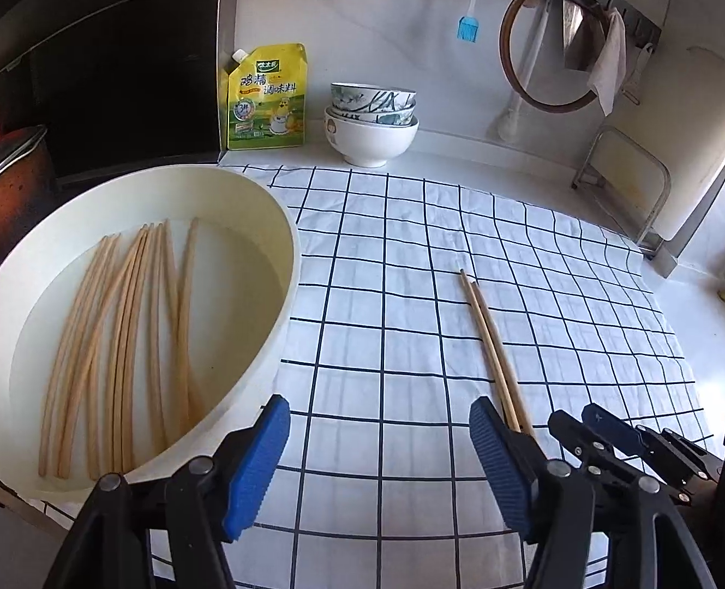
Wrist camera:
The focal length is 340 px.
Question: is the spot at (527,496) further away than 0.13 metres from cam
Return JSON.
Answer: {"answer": false}

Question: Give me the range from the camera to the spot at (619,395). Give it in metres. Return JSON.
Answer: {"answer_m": 0.234}

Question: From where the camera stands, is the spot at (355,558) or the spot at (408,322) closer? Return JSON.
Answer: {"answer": "spot at (355,558)"}

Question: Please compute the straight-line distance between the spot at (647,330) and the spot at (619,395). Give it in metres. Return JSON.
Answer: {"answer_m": 0.137}

